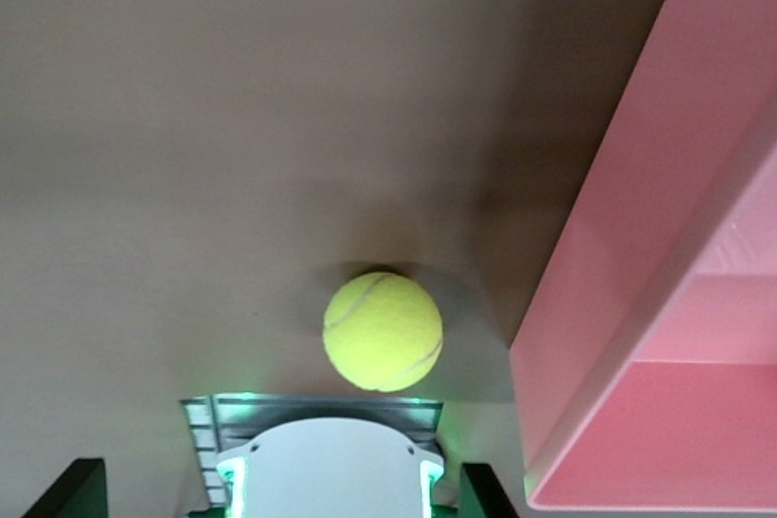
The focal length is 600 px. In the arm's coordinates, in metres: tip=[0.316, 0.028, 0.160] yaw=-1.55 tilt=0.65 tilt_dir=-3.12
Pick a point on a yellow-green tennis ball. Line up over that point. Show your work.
Yellow-green tennis ball: pixel (380, 317)
Where the gripper would land: (299, 132)
Error right in the image ~ 0.040 m
Error up in the image ~ -0.093 m
Image right, in the arm's axes = (cos(yaw), sin(yaw)) = (cos(-1.55), sin(-1.55)) = (0.021, -1.000)
Image up, in the arm's axes = (-sin(yaw), cos(yaw)) = (1.000, 0.021)
Move = error right * image right + error up * image up = 0.040 * (0.021, -1.000) + (-0.093) * (1.000, 0.021) = (-0.092, -0.042) m
Goal = tip + move = (0.316, 0.028) + (-0.092, -0.042) = (0.224, -0.014) m
Distance to move = sqrt((-0.092)**2 + (-0.042)**2) = 0.101 m
Already lined up (within 0.02 m)? 0.101 >= 0.02, so no
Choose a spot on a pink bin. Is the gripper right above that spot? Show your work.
Pink bin: pixel (667, 354)
Where the gripper would land: (299, 132)
Error right in the image ~ 0.251 m
Error up in the image ~ -0.185 m
Image right, in the arm's axes = (cos(yaw), sin(yaw)) = (cos(-1.55), sin(-1.55)) = (0.021, -1.000)
Image up, in the arm's axes = (-sin(yaw), cos(yaw)) = (1.000, 0.021)
Move = error right * image right + error up * image up = 0.251 * (0.021, -1.000) + (-0.185) * (1.000, 0.021) = (-0.180, -0.255) m
Goal = tip + move = (0.316, 0.028) + (-0.180, -0.255) = (0.136, -0.227) m
Distance to move = sqrt((-0.180)**2 + (-0.255)**2) = 0.312 m
Lined up (within 0.02 m)? 0.312 >= 0.02, so no
